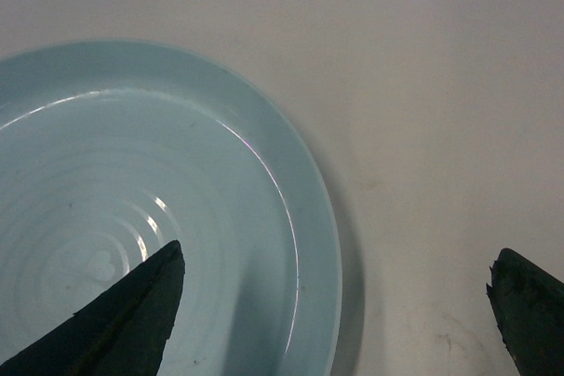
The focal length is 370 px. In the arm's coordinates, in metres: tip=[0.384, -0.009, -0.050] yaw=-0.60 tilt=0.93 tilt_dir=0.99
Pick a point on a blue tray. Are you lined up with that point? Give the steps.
Blue tray: pixel (141, 220)
Going straight down, the gripper lands at: (332, 268)
Gap right in the image ≈ -0.070 m
Gap up in the image ≈ 0.017 m
Image right, in the arm's axes = (cos(yaw), sin(yaw)) = (cos(-0.60), sin(-0.60)) = (0.825, -0.565)
Image up, in the arm's axes = (-sin(yaw), cos(yaw)) = (0.565, 0.825)
Move = gap right * image right + gap up * image up = -0.070 * (0.825, -0.565) + 0.017 * (0.565, 0.825) = (-0.048, 0.054) m
New position = tip + move = (0.384, -0.009) + (-0.048, 0.054) = (0.336, 0.045) m
Distance to move = sqrt((-0.048)^2 + 0.054^2) = 0.072 m
Lined up (within 0.02 m)? 0.072 >= 0.02, so no
